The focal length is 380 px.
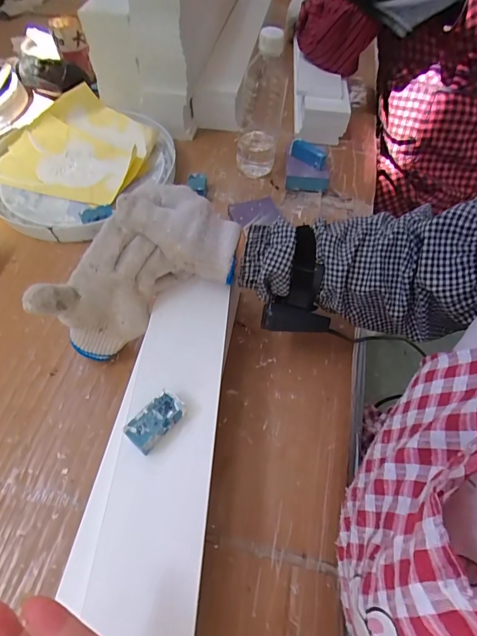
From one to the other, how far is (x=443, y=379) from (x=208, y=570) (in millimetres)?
269

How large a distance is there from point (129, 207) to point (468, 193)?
762mm

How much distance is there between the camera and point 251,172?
66.0 centimetres

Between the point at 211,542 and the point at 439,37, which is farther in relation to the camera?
the point at 439,37

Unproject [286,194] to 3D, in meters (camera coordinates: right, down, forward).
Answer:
(0.081, -0.210, 0.635)

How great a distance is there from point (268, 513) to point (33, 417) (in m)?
0.277

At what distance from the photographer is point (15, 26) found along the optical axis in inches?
39.53

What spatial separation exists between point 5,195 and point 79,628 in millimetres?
612

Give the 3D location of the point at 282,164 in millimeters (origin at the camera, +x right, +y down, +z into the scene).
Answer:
(77, -272, 663)

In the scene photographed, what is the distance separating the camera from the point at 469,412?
0.214 m

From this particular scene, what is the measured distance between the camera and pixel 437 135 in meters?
0.740

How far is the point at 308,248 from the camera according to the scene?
14.90 inches

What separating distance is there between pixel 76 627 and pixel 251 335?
342mm

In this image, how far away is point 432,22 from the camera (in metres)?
0.610

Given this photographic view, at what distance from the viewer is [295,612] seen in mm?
333

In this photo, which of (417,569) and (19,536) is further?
(19,536)

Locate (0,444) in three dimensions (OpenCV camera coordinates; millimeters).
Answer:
(-259, 138, 407)

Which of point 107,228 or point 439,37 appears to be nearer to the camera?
point 107,228

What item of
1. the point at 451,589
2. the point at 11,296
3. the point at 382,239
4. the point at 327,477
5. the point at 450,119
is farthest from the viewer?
the point at 450,119

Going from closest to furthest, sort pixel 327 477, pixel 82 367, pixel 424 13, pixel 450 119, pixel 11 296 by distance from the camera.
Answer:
pixel 327 477
pixel 82 367
pixel 11 296
pixel 424 13
pixel 450 119

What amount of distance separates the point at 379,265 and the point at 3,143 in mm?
666

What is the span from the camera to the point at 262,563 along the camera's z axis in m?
0.348

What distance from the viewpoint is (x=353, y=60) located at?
71.8cm
